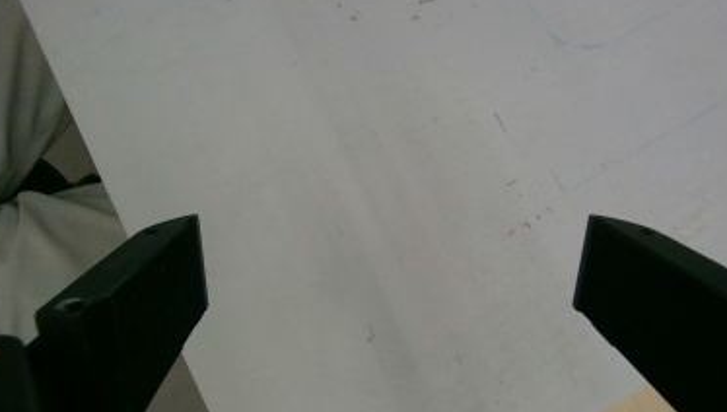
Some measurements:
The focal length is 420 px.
The distance between the lens and the spot at <411, 323> is 24.9 cm.
The distance between the lens and the spot at <451, 397> is 24.4 cm.
The distance between the lens and the spot at <310, 376> is 23.9 cm.
The distance between the lens and the spot at <70, 265> is 35.6 cm.
The distance between the lens and the spot at <115, 8> is 26.8 cm.
